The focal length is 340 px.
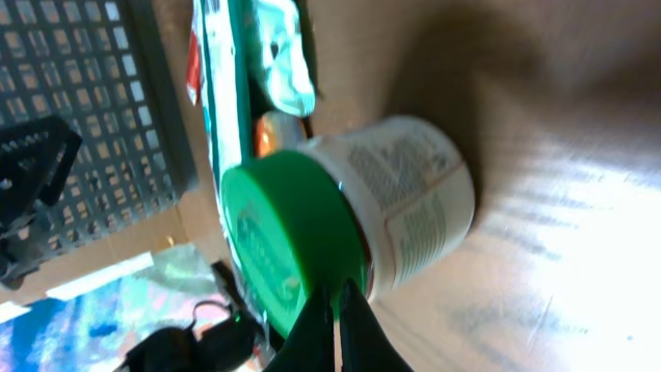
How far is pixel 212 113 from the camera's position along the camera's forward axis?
0.843 feet

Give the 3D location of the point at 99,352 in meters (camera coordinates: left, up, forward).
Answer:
(0.633, -0.457, 0.910)

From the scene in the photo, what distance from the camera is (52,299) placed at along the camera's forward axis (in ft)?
2.74

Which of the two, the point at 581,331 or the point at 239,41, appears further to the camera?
the point at 239,41

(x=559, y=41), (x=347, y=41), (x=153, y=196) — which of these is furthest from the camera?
(x=153, y=196)

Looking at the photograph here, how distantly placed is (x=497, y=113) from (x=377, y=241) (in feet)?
0.21

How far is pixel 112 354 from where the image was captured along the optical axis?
3.052ft

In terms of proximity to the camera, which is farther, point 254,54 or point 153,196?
point 153,196

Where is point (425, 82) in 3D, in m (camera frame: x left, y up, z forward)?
(-0.040, 0.043, 0.141)

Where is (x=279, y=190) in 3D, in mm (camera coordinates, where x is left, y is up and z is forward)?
(16, -1, 104)

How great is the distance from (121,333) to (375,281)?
1087 mm

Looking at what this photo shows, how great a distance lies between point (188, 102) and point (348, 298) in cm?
46.5

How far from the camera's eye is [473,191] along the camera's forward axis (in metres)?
0.14

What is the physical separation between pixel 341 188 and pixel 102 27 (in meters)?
0.50

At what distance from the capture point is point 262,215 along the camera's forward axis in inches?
4.23

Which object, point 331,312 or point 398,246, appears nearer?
point 331,312

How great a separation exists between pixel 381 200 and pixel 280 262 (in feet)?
0.13

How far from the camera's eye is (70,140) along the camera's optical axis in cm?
34.2

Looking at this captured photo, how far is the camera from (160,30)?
47.7 cm

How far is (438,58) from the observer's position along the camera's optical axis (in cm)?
13.3

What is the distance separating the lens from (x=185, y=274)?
100.0 cm

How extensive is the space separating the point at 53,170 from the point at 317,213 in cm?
36.6

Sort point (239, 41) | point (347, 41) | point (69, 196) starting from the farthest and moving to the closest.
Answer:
1. point (69, 196)
2. point (239, 41)
3. point (347, 41)
